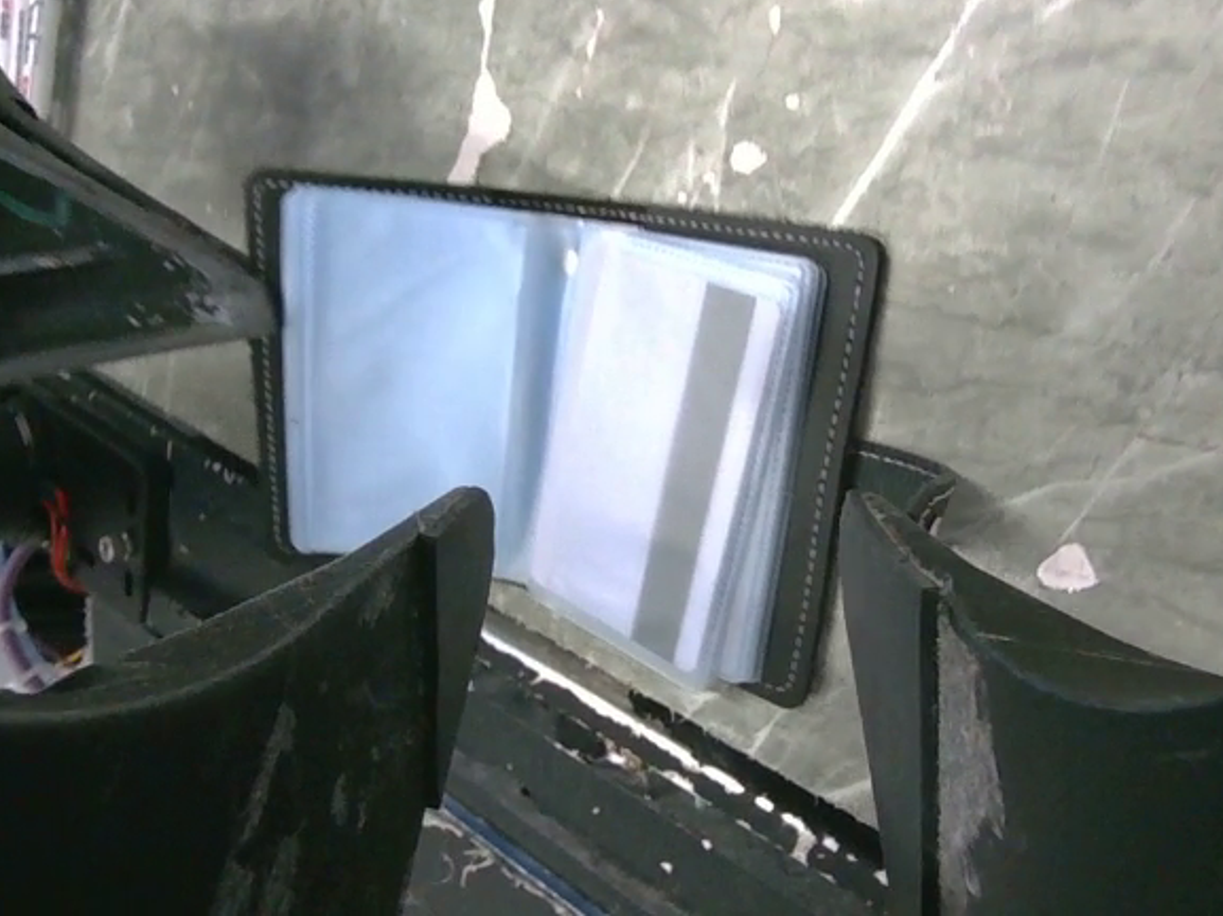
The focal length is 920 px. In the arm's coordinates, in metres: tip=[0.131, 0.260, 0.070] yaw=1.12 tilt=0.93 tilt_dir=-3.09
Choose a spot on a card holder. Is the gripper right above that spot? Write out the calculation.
Card holder: pixel (592, 359)
Where the gripper would land: (809, 473)
Offset right in the picture ≈ -0.054 m
Offset up in the picture ≈ 0.023 m
Picture right, in the arm's axes = (cos(yaw), sin(yaw)) = (cos(1.12), sin(1.12)) = (0.436, 0.900)
Picture up, in the arm's axes = (-sin(yaw), cos(yaw)) = (-0.900, 0.436)
Move = offset right · picture right + offset up · picture up = -0.054 · (0.436, 0.900) + 0.023 · (-0.900, 0.436) = (-0.044, -0.039) m
New position = tip + move = (0.131, 0.260) + (-0.044, -0.039) = (0.087, 0.221) m
Length of the move = √((-0.044)² + (-0.039)²) = 0.059 m
Lined up (within 0.02 m)? 0.059 ≥ 0.02, so no
